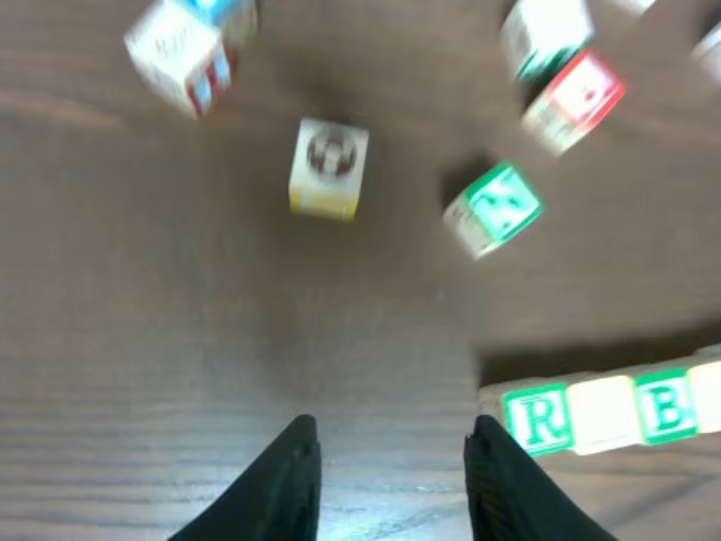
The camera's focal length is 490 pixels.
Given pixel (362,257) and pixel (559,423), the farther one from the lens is pixel (362,257).
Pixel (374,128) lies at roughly 24.8 centimeters from the camera.
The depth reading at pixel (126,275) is 22.5 centimeters.
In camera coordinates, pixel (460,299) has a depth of 23.8 centimeters.
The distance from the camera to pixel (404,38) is 25.7 centimeters.
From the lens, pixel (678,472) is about 23.5 centimeters away.
